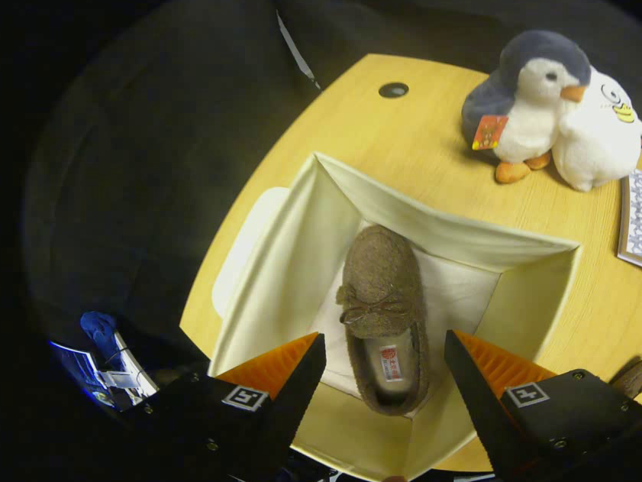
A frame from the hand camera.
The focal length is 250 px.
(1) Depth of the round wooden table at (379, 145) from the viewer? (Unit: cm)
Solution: roughly 35.7 centimetres
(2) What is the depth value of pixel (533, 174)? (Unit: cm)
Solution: roughly 24.6 centimetres
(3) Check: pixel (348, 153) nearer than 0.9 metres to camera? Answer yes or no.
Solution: yes
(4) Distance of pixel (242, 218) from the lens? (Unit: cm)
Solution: roughly 42.3 centimetres
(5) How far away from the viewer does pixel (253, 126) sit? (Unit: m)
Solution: roughly 0.738 metres
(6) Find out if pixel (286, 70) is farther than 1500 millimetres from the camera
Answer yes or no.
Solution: no
